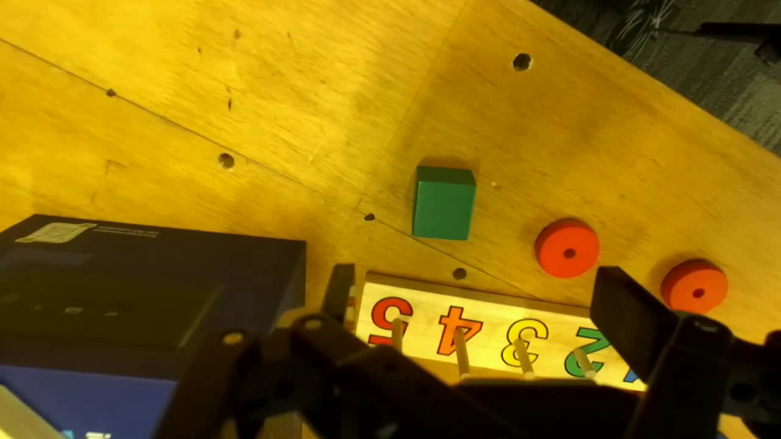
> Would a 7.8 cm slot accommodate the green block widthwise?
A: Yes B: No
A
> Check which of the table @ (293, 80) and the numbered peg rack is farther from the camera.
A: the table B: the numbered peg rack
B
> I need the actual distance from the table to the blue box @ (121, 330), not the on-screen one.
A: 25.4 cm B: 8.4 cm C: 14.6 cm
C
